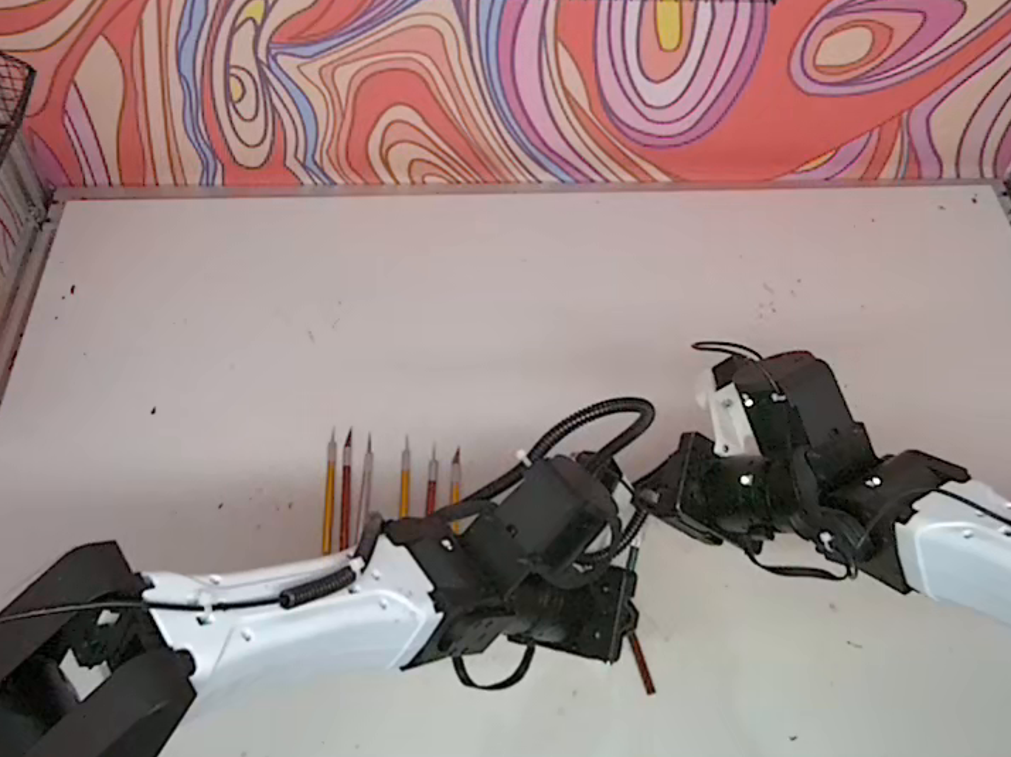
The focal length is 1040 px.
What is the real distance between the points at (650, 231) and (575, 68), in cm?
22.7
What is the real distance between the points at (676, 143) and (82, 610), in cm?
92.4
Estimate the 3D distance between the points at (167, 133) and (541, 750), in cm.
78.3
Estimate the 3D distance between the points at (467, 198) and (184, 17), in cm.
38.0
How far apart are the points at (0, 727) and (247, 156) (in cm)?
84.9
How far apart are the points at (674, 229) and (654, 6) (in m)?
0.277
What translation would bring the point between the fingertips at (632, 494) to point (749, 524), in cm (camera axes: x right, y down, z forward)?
6.8, -0.2, -11.9
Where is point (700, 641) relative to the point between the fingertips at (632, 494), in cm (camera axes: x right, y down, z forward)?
6.2, 13.2, 2.5
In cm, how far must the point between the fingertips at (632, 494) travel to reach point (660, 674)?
15.9
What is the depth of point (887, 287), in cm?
114.1
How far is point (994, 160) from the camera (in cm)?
125.9
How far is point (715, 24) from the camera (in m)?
1.107
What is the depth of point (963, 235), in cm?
122.1
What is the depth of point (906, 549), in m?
0.611
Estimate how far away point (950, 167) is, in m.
1.260
